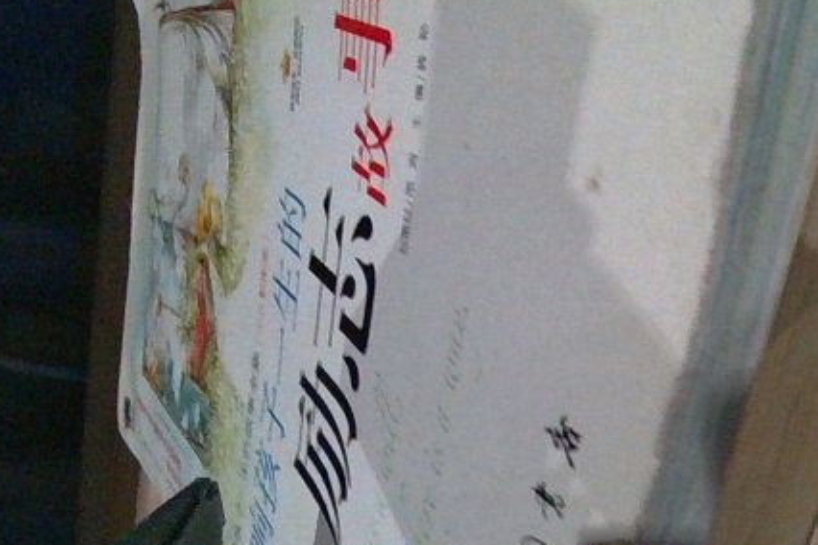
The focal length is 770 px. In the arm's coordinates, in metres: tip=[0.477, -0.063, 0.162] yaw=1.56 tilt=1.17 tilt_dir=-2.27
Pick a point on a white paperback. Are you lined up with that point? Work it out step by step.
White paperback: pixel (486, 350)
Going straight down, the gripper lands at: (527, 508)
Error right in the picture ~ 0.008 m (measured parallel to the ground, though from here the point appears left of the landing spot)
Error up in the picture ~ 0.020 m
Picture right, in the arm's axes = (cos(yaw), sin(yaw)) = (cos(1.56), sin(1.56)) = (0.011, 1.000)
Picture up, in the arm's axes = (-sin(yaw), cos(yaw)) = (-1.000, 0.011)
Move = error right * picture right + error up * picture up = 0.008 * (0.011, 1.000) + 0.020 * (-1.000, 0.011) = (-0.020, 0.008) m
Target = tip + move = (0.477, -0.063) + (-0.020, 0.008) = (0.457, -0.055) m
Distance to move = sqrt((-0.020)**2 + 0.008**2) = 0.022 m
Lined up (within 0.02 m)? 0.022 >= 0.02, so no
